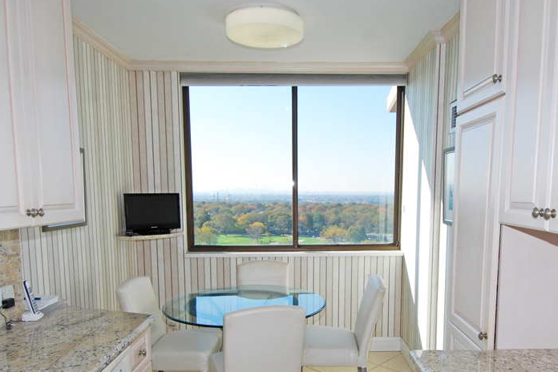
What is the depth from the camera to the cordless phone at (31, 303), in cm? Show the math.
Edge pixels: (28, 280), (27, 321)
True size across the line of sight ≈ 19.2 cm
Size in the image = sqrt((28 - 27)^2 + (321 - 280)^2) = 41 px
Focal length ≈ 430 px
Distance from the camera = focal length * true size / size in the image = 430 * 19.2 / 41 = 201.4 cm
